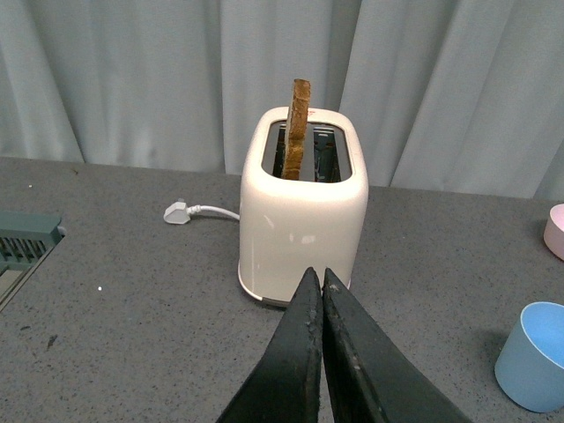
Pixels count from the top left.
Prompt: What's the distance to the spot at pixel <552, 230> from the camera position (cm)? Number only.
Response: 52.0

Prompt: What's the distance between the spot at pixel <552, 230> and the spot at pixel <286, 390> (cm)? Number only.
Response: 61.3

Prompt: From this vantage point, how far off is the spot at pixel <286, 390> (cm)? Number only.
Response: 5.9

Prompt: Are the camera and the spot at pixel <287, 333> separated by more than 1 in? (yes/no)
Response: yes

